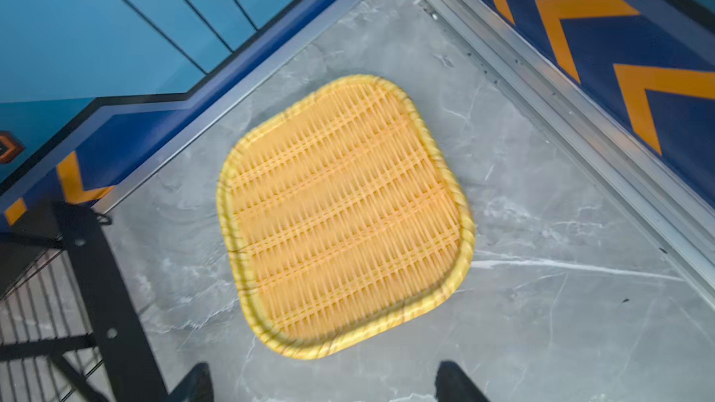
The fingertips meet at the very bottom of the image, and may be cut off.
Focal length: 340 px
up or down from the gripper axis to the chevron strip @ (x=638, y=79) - Up
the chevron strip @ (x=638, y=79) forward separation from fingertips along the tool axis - 19.7 cm
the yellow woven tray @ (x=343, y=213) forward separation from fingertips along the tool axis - 19.9 cm
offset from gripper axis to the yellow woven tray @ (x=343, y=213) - 1.4 cm right, then 6.5 cm down
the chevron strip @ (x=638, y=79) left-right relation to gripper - Right
